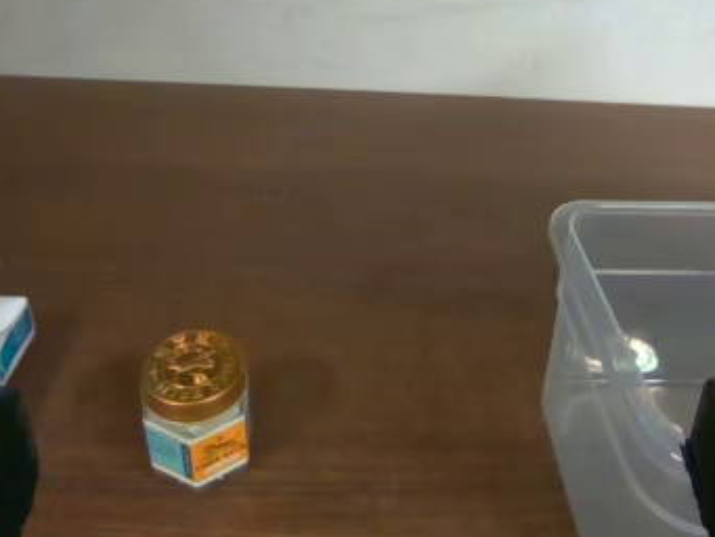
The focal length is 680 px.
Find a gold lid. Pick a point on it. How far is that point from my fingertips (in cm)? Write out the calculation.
Where the fingertips would meet: pixel (364, 421), depth ≈ 9.5 cm
Gold lid: pixel (196, 366), depth ≈ 26.2 cm
Forward = object depth − fingertip depth = 26.2 − 9.5 = 16.7 cm
Right of the fingertips ≈ -6.7 cm
Down from the fingertips ≈ 3.8 cm
Distance = √(forward² + right² + down²) = √(16.7² + (-6.7)² + 3.8²) = 18.4 cm
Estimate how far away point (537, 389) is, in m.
0.327
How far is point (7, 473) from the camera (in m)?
0.088
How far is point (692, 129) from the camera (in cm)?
59.4
